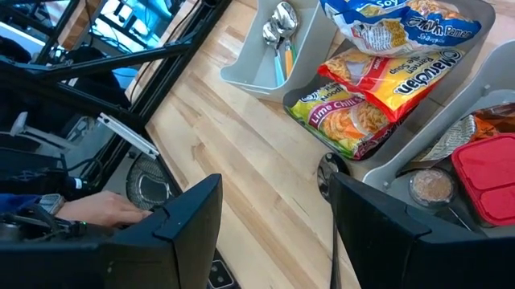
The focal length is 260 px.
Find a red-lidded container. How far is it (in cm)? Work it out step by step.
Position in the image: (484, 159)
Edges: (483, 140), (483, 217)
Size in pixels = 217 − 140 = 77 px
Physical size ≈ 6.3 cm
Distance from the camera = focal length × physical size ÷ size in pixels = 260 × 6.3 ÷ 77 = 21.3 cm
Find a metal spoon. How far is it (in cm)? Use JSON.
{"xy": [270, 33], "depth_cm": 46.0}
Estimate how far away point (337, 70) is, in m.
0.299
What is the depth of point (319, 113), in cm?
30.1
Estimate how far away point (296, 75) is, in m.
0.353
